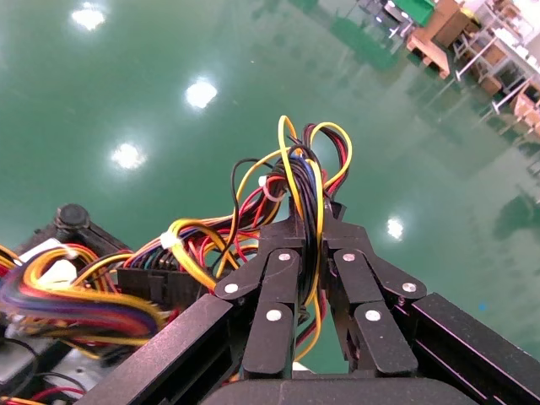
> From the camera's point of view, which is nearer: the spot at pixel (38, 212) or the spot at pixel (225, 305)?
the spot at pixel (225, 305)
> How far is the spot at pixel (186, 47) from the spot at pixel (225, 305)? Round it.
2.6 m
> The spot at pixel (121, 22) vs the spot at pixel (485, 21): is the first one farther from the camera? (Y/N)
N
